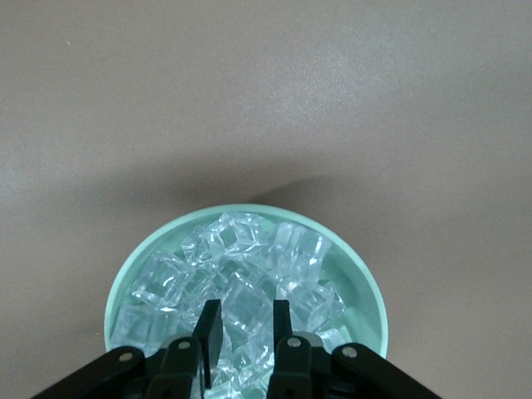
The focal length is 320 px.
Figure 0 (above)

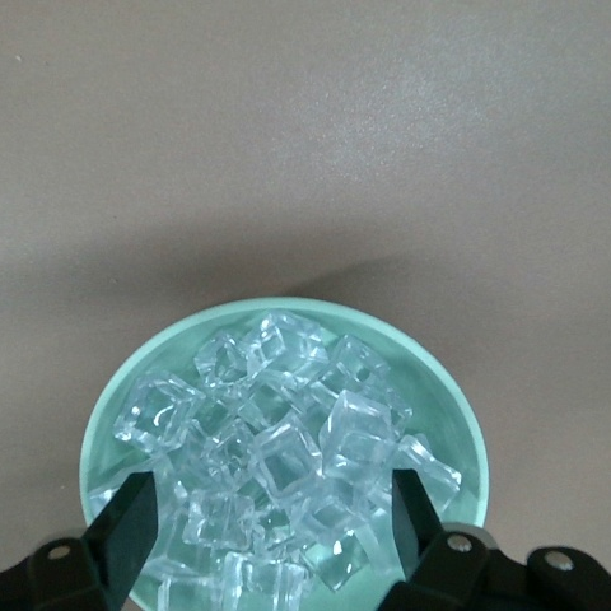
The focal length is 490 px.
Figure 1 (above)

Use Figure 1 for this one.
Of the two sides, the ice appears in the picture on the left.
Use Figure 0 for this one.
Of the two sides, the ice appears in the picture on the left.
